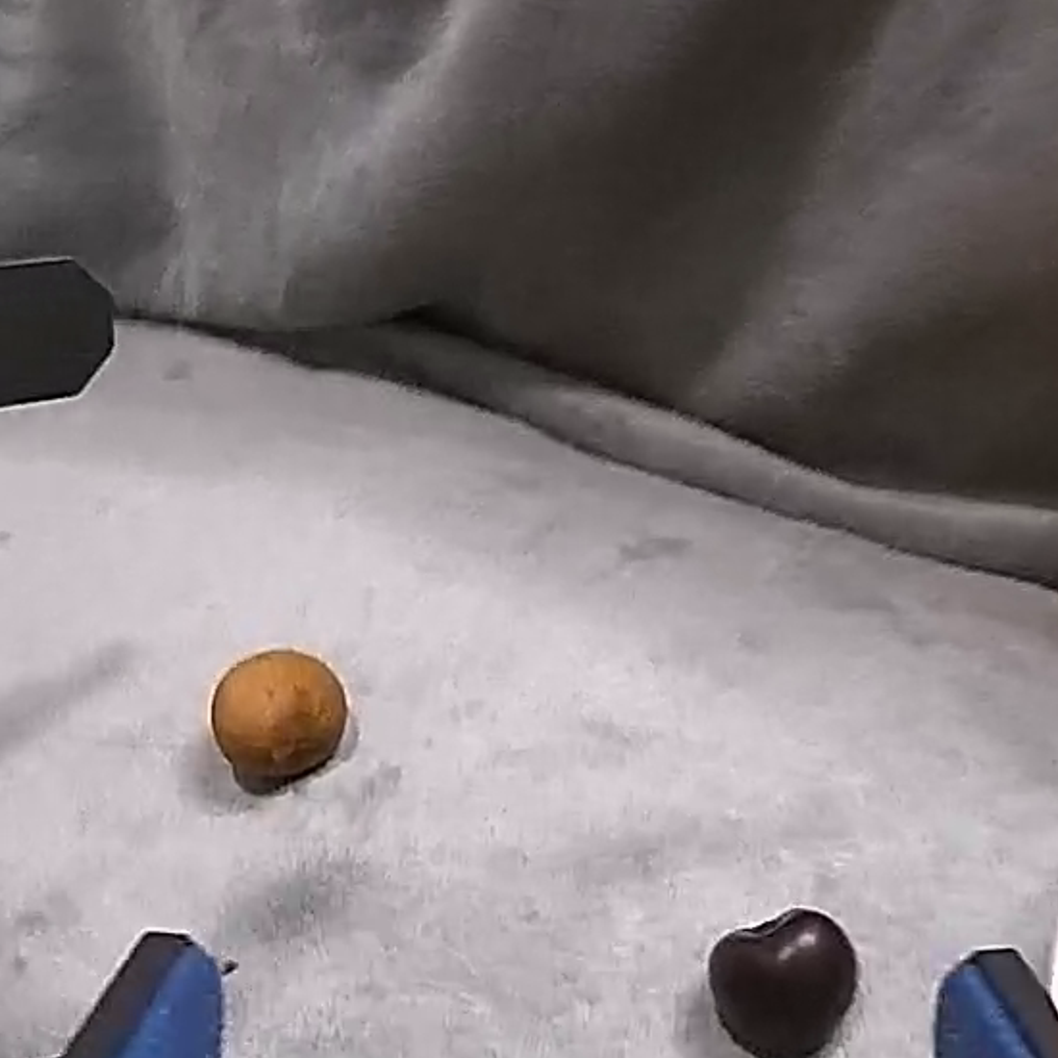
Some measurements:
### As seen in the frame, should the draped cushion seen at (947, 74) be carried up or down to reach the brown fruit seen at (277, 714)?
Down

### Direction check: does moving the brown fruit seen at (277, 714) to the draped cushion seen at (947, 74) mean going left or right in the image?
Right

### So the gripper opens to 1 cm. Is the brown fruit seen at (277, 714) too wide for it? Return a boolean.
True

